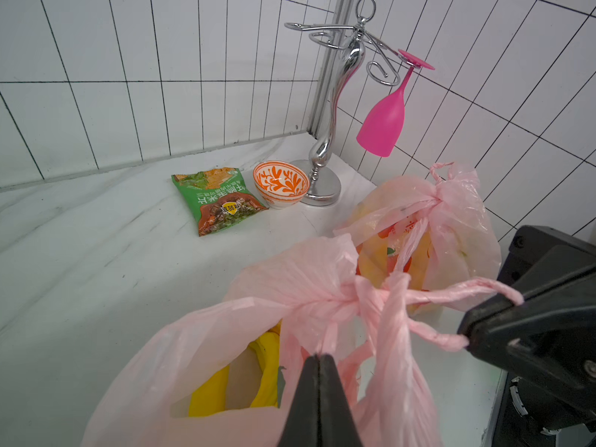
> The surface at (548, 96) — depth? In cm, please.
approx. 43.8 cm
> What's the distance between the surface at (38, 389) and the surface at (220, 203)? In cm, please.
approx. 29.2 cm
> Give me the depth of the surface at (281, 68). In cm, please.
approx. 64.8 cm
> how far is the surface at (281, 68) from the surface at (449, 246) in real life
In cm, please.
approx. 56.8 cm
